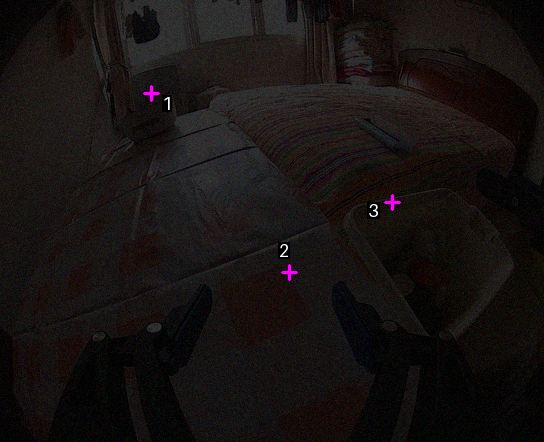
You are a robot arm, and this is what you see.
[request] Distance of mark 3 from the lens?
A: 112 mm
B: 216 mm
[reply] B
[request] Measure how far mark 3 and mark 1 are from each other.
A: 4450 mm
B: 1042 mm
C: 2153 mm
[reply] C
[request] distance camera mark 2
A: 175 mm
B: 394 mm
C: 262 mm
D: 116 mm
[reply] A
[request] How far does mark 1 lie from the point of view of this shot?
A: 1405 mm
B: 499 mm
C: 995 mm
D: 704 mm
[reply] A
